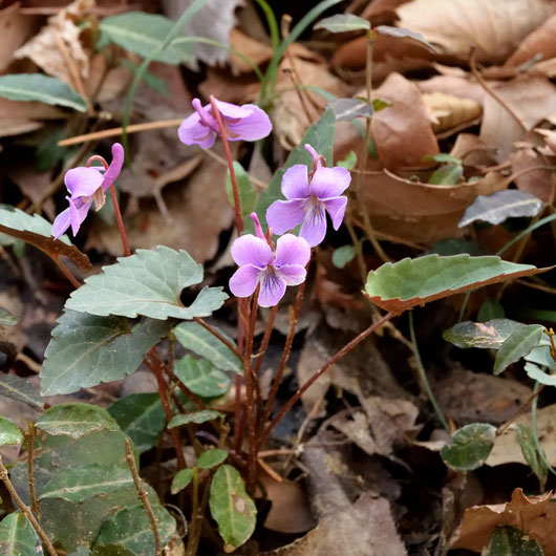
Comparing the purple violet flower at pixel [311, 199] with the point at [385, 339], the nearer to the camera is the purple violet flower at pixel [311, 199].
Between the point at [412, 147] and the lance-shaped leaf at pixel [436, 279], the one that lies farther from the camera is the point at [412, 147].
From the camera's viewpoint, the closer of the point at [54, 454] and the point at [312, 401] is the point at [54, 454].
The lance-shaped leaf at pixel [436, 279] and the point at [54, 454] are 10.7 centimeters apart.
